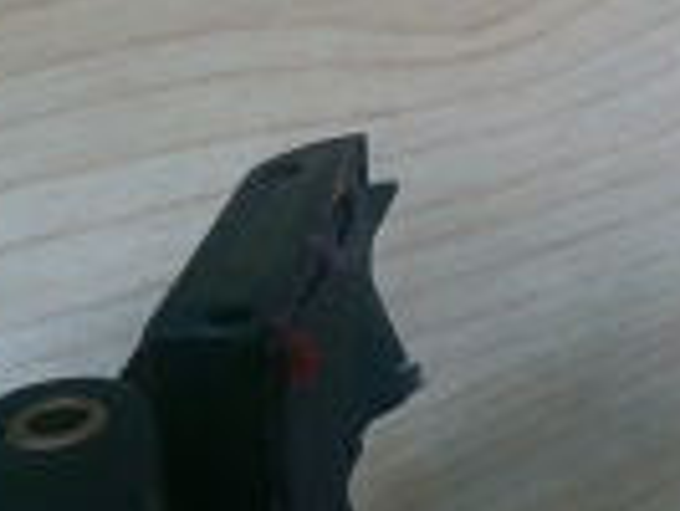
[request] Please compare the spot at column 58, row 150 and the spot at column 161, row 390 and say which is nearer to the camera.
[reply] The spot at column 161, row 390.
[request] Guess how far the spot at column 227, row 436 is from the lens. Use meters. No need to be exact.
[reply] 0.08 m.
[request] What distance separates the spot at column 391, row 288 from the spot at column 79, row 99? Use meters. No need to be exact.
[reply] 0.05 m.
[request] Can you tell how far the spot at column 79, row 99 is from the camera? Use meters. No need to be exact.
[reply] 0.15 m.
[request] The spot at column 457, row 401: less than 0.3 m from camera? Yes or no?
[reply] Yes.
[request] dist the spot at column 227, row 436 to the spot at column 457, row 401? Use meters. No need to be exact.
[reply] 0.06 m.
[request] If I drew a straight line from the spot at column 559, row 334 to the spot at column 58, row 150, how long would it be? Use meters. No need to be exact.
[reply] 0.07 m.
[request] How much distance separates the camera from the spot at column 559, row 334? Use meters. No need to be exact.
[reply] 0.13 m.
